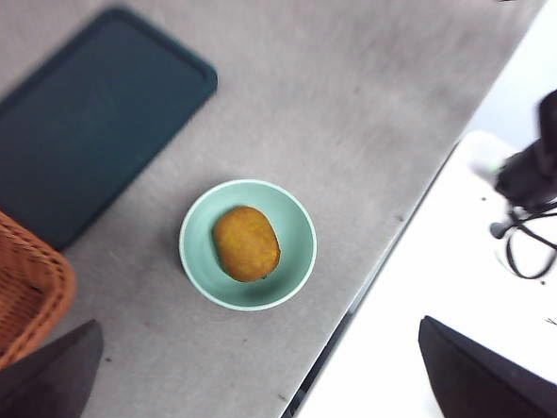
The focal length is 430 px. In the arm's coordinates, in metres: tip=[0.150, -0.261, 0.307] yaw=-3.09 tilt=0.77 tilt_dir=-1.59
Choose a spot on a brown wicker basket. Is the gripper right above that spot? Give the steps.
Brown wicker basket: at (13, 283)
Spot straight below the gripper: (243, 387)
Offset right in the picture: about -0.208 m
Offset up in the picture: about 0.087 m
Picture right, in the arm's axes = (cos(yaw), sin(yaw)) = (cos(-3.09), sin(-3.09)) = (-0.999, -0.052)
Picture up, in the arm's axes = (-sin(yaw), cos(yaw)) = (0.052, -0.999)
Move = offset right * picture right + offset up * picture up = -0.208 * (-0.999, -0.052) + 0.087 * (0.052, -0.999) = (0.212, -0.076) m
Goal = tip + move = (0.150, -0.261) + (0.212, -0.076) = (0.362, -0.337) m
Length of the move = sqrt(0.212^2 + (-0.076)^2) = 0.225 m
Lined up (within 0.02 m)? 0.225 >= 0.02, so no
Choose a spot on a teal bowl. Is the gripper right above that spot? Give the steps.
Teal bowl: at (286, 212)
Spot straight below the gripper: (243, 387)
Offset right in the picture: about 0.038 m
Offset up in the picture: about 0.154 m
Picture right, in the arm's axes = (cos(yaw), sin(yaw)) = (cos(-3.09), sin(-3.09)) = (-0.999, -0.052)
Picture up, in the arm's axes = (-sin(yaw), cos(yaw)) = (0.052, -0.999)
Move = offset right * picture right + offset up * picture up = 0.038 * (-0.999, -0.052) + 0.154 * (0.052, -0.999) = (-0.030, -0.156) m
Goal = tip + move = (0.150, -0.261) + (-0.030, -0.156) = (0.120, -0.417) m
Length of the move = sqrt((-0.030)^2 + (-0.156)^2) = 0.159 m
Lined up (within 0.02 m)? 0.159 >= 0.02, so no
